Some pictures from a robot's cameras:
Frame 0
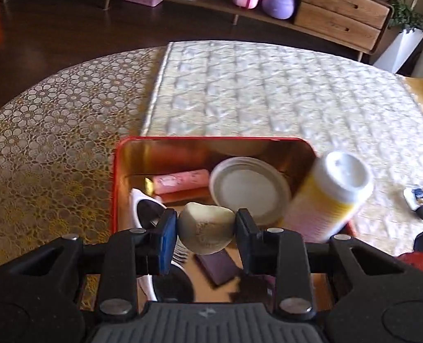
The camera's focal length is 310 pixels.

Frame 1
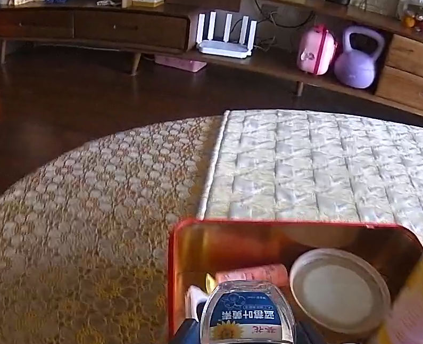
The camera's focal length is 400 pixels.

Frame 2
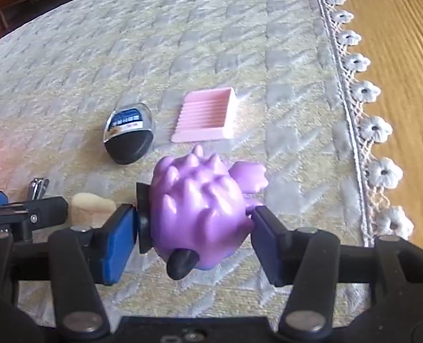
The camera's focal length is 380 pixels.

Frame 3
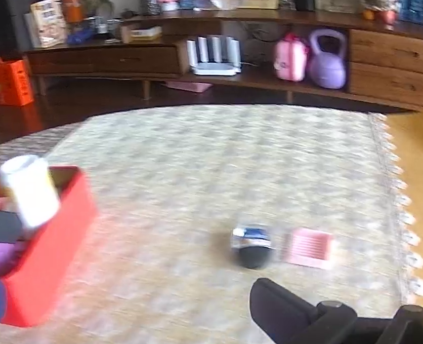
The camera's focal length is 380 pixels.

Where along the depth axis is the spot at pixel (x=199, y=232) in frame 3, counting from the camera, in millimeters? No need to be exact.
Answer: The image puts the spot at pixel (x=199, y=232) in frame 3 at a depth of 390 millimetres.
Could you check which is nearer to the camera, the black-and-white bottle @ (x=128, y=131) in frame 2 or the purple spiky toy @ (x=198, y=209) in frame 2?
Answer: Of the black-and-white bottle @ (x=128, y=131) in frame 2 and the purple spiky toy @ (x=198, y=209) in frame 2, the lower depth value goes to the purple spiky toy.
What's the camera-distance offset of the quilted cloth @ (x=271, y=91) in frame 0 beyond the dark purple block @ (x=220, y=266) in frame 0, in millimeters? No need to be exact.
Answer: The difference in camera distance, the quilted cloth @ (x=271, y=91) in frame 0 minus the dark purple block @ (x=220, y=266) in frame 0, is 202 millimetres.
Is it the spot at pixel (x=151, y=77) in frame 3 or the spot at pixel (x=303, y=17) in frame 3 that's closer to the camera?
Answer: When the spot at pixel (x=151, y=77) in frame 3 and the spot at pixel (x=303, y=17) in frame 3 are compared by distance to the camera, the closer is the spot at pixel (x=303, y=17) in frame 3.
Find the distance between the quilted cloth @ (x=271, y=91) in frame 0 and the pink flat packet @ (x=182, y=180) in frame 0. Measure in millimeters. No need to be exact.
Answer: From the quilted cloth @ (x=271, y=91) in frame 0 to the pink flat packet @ (x=182, y=180) in frame 0 it is 235 millimetres.
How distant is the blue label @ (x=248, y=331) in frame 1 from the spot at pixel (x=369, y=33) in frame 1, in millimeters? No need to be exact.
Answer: The actual distance between the spot at pixel (x=369, y=33) in frame 1 and the blue label @ (x=248, y=331) in frame 1 is close to 1634 millimetres.
